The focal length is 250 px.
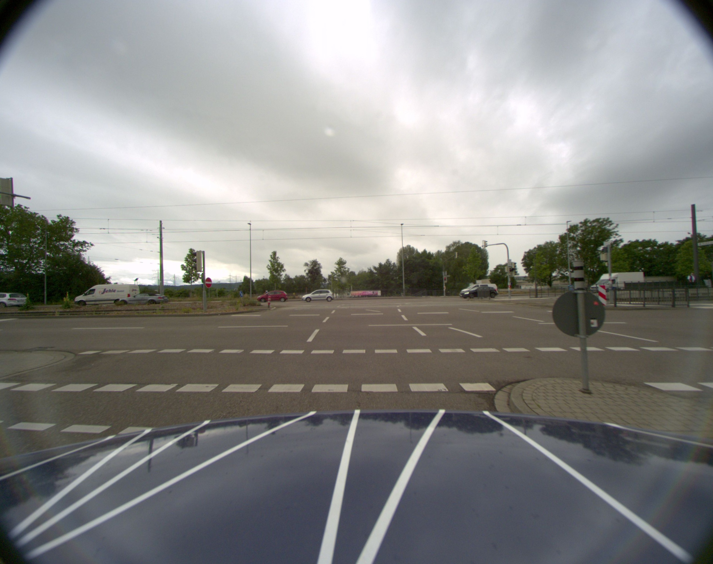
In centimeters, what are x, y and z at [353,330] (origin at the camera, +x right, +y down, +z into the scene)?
(-18, 165, 914)

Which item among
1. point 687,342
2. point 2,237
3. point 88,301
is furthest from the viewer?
point 2,237

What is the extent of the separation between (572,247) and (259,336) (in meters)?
73.6

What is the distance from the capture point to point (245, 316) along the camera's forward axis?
1331cm

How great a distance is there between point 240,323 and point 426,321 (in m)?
8.15

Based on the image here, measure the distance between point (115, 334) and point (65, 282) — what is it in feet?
138

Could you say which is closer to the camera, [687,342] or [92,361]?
[92,361]

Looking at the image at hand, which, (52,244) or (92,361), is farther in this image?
(52,244)

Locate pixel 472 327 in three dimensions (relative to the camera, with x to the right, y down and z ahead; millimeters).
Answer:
(4204, 1568, 9209)

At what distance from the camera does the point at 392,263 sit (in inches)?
2826

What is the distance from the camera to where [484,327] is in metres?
9.24

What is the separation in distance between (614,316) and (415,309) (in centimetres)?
907

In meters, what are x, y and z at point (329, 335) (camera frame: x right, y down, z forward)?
(-0.91, 1.63, 8.11)

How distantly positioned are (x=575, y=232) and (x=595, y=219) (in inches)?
163

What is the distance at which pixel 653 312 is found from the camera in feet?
38.3

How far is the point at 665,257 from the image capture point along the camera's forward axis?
78.0 m

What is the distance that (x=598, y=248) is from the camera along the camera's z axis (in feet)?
185

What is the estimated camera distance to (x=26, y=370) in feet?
17.0

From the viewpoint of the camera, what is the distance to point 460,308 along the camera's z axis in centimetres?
1606

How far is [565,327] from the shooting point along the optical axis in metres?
3.12

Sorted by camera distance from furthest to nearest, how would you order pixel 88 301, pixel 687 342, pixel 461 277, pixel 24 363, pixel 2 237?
pixel 461 277, pixel 2 237, pixel 88 301, pixel 687 342, pixel 24 363

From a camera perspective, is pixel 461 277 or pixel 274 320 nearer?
pixel 274 320

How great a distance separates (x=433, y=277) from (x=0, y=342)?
230 feet
